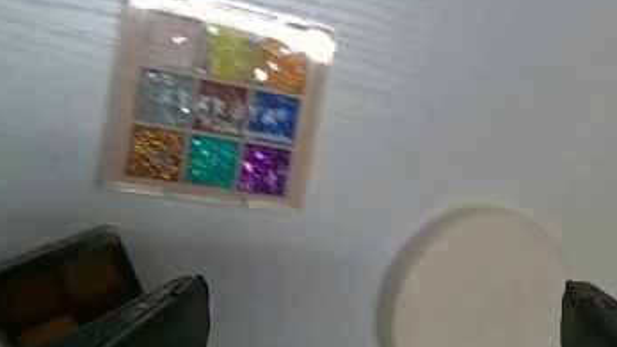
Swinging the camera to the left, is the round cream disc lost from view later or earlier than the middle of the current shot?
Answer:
earlier
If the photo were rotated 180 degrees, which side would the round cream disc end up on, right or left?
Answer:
left
